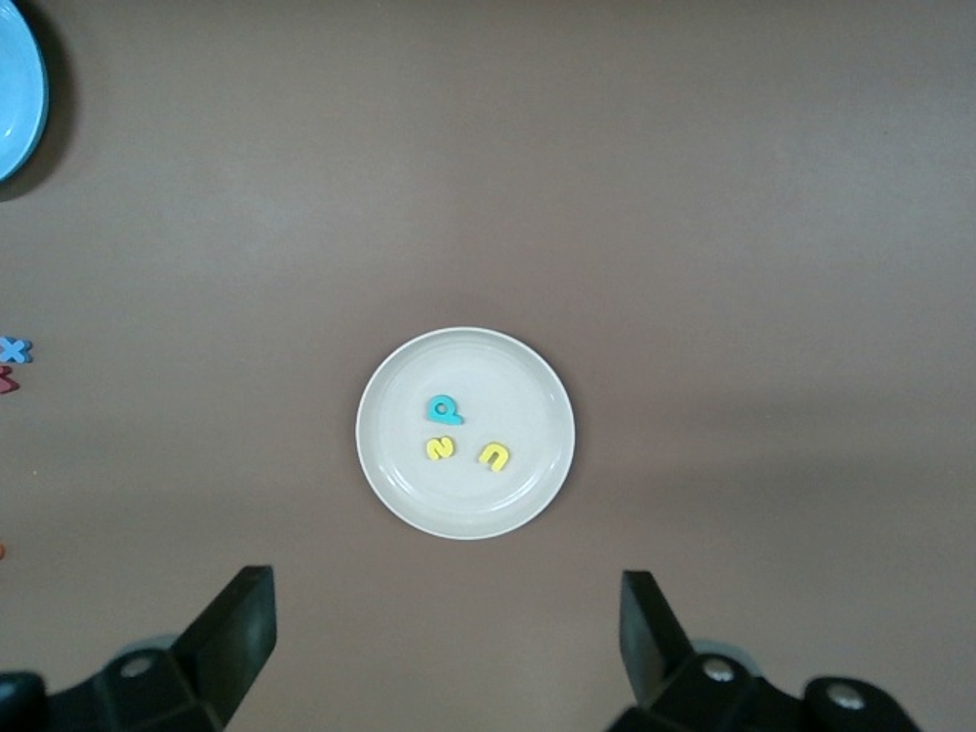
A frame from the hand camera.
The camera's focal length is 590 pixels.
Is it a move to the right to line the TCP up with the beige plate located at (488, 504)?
yes
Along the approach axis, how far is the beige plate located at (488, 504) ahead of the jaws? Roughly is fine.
39 cm
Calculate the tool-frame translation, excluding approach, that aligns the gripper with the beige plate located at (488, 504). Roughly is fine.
right 1 cm; down 11 cm
